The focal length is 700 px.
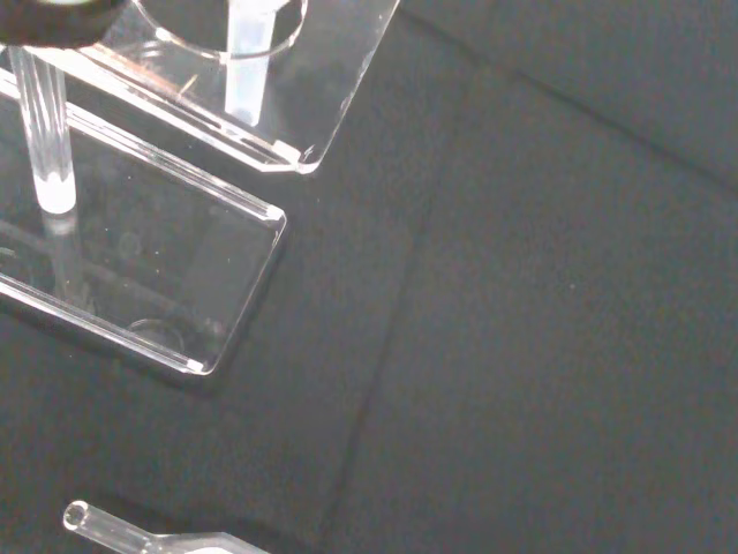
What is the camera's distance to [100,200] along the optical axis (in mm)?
344

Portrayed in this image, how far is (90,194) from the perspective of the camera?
34.4 centimetres

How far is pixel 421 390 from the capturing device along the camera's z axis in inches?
14.49

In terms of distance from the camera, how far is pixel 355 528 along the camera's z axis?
0.332 m

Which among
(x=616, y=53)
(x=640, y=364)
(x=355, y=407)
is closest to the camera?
(x=355, y=407)

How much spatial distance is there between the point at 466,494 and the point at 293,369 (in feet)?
0.354

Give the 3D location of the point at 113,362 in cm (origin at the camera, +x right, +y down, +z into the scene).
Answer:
(-11.7, 3.8, 32.2)

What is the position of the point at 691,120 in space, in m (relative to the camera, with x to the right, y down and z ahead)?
(0.231, -0.114, 0.515)

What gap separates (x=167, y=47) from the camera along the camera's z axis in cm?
17.3

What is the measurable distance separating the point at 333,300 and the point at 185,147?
112 mm

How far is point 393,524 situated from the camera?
0.339m

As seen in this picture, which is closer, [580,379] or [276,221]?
[276,221]

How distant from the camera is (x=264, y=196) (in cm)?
37.7

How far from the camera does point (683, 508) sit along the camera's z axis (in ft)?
1.305

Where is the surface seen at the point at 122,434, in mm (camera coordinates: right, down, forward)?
(-110, 69, 312)

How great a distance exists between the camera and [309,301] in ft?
1.195

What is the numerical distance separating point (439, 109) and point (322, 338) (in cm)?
17.2

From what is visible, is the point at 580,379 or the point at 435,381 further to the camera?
the point at 580,379

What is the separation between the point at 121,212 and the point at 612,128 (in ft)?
1.069

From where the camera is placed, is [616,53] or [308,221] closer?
[308,221]

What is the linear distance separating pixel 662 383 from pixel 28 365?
13.48 inches

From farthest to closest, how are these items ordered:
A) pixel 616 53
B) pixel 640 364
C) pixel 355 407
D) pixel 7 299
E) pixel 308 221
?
pixel 616 53
pixel 640 364
pixel 308 221
pixel 355 407
pixel 7 299

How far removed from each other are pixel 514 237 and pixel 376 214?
0.088 meters
